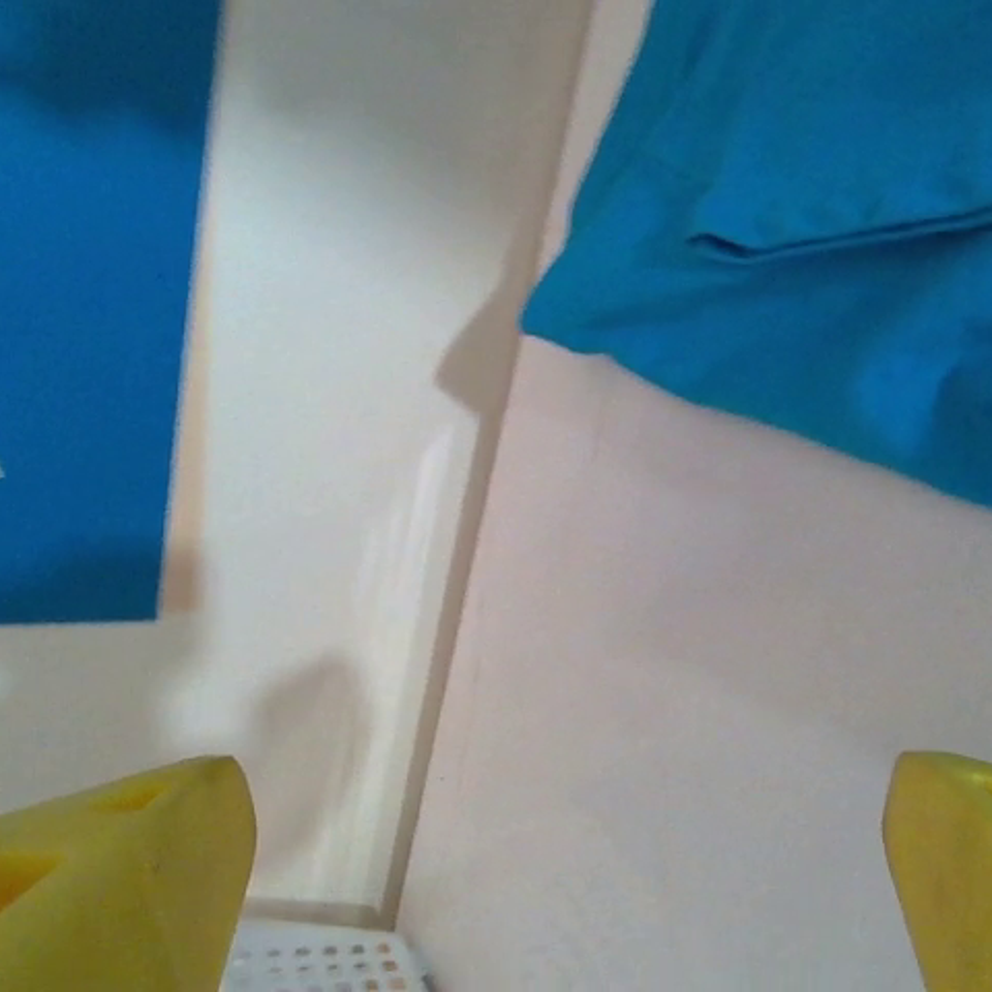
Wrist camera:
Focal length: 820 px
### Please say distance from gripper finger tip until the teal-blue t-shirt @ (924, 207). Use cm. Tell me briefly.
It's 14.6cm.

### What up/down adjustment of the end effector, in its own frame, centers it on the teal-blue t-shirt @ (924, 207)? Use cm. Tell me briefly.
Shift 5.3cm up.

